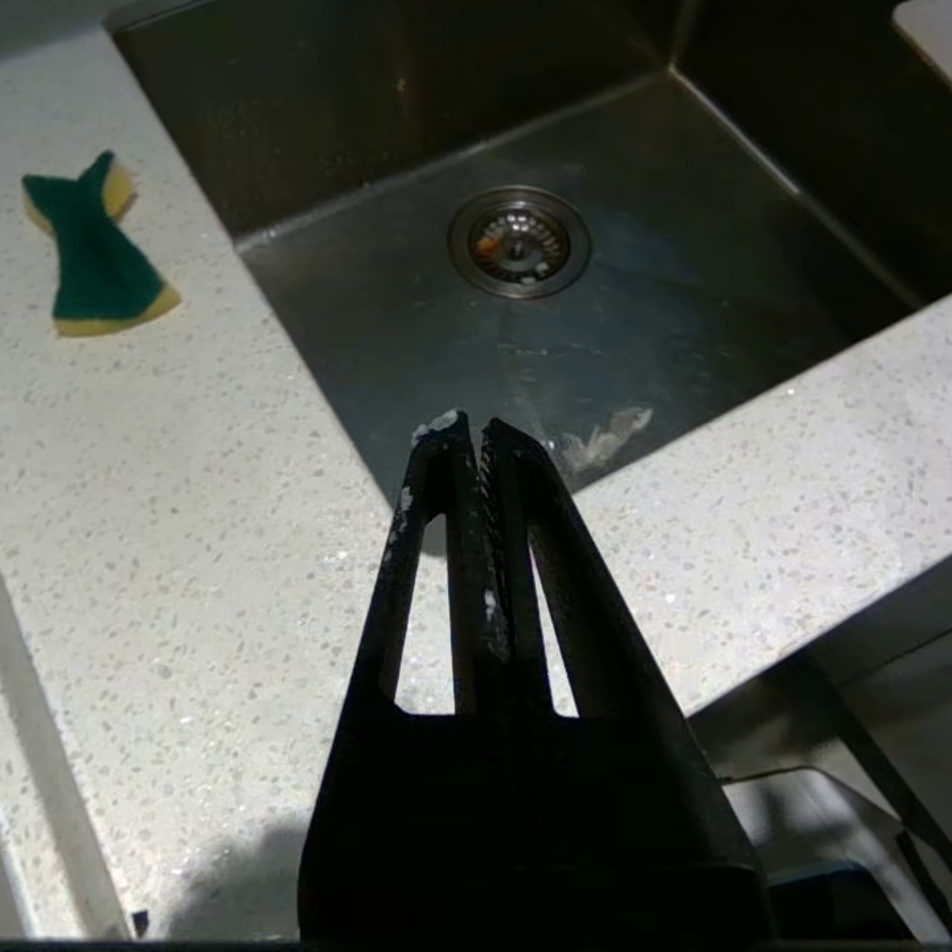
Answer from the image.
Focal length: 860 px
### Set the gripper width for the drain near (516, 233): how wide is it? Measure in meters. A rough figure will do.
0.11

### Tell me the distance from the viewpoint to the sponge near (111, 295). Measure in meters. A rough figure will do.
0.40

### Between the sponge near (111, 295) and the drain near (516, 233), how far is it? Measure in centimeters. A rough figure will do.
40

